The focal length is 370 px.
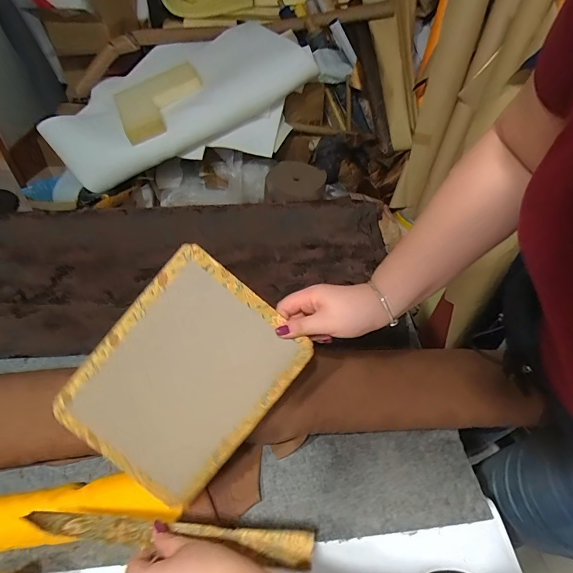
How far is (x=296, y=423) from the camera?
533 millimetres

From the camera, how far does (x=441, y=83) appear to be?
1262mm

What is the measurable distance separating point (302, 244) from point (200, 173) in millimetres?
1002

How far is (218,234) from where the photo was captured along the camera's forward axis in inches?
33.87

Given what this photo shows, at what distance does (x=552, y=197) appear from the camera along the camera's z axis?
252 millimetres

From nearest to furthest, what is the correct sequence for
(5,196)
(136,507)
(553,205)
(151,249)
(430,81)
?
(553,205), (136,507), (151,249), (430,81), (5,196)

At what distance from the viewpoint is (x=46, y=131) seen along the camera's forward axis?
140.2 cm

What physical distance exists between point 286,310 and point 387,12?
61.65 inches

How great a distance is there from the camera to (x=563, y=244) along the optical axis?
0.242 metres

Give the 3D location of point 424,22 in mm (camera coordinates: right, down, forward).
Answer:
(630, -1205, 1670)

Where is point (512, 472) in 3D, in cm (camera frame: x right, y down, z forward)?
(37.9, 31.2, 61.5)

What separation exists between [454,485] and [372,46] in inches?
62.11

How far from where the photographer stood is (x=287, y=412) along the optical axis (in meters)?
0.524

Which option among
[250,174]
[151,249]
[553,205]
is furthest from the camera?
[250,174]

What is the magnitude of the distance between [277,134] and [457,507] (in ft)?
4.702

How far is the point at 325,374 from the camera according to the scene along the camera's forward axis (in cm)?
54.8

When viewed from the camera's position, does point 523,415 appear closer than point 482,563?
No

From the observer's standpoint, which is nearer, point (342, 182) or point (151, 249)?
point (151, 249)

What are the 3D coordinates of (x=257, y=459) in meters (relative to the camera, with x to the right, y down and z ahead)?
(-0.044, 0.263, 0.557)

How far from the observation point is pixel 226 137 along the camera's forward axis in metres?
1.482

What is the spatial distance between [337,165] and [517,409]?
135.0 cm

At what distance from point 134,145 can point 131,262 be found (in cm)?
78.4

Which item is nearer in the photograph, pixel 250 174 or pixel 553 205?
pixel 553 205
